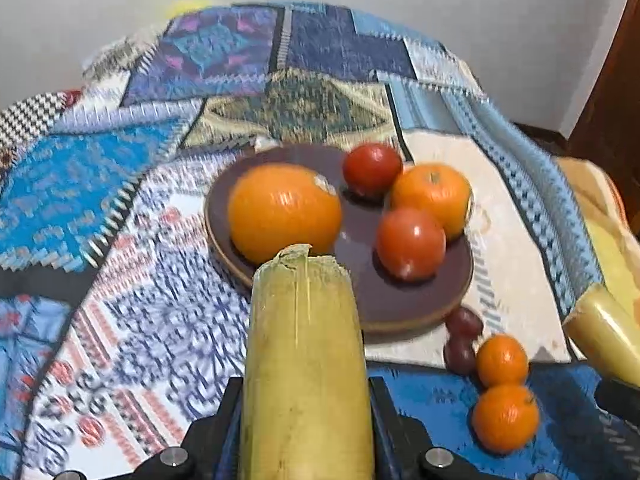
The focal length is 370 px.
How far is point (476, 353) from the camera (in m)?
0.207
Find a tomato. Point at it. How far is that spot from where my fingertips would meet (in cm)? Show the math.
Where the fingertips would meet: at (309, 389), depth: about 13.1 cm
Tomato: at (412, 242), depth: about 21.4 cm
Ahead = object depth - fingertip depth = 21.4 - 13.1 = 8.3 cm
Right of the fingertips: about 6.2 cm
Down from the fingertips: about -6.6 cm
Distance = sqrt(ahead^2 + right^2 + down^2) = sqrt(8.3^2 + 6.2^2 + (-6.6)^2) = 12.3 cm
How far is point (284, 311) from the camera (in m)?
0.106
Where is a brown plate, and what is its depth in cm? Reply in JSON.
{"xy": [389, 304], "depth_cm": 21.9}
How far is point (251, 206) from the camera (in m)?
0.187
